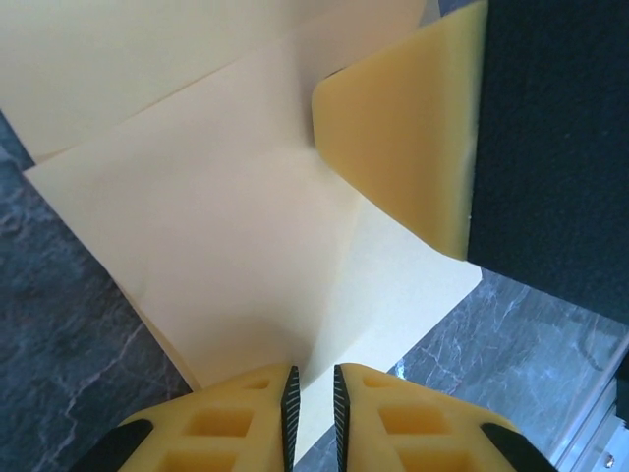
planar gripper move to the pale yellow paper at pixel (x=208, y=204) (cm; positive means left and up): (+2.0, +4.6)
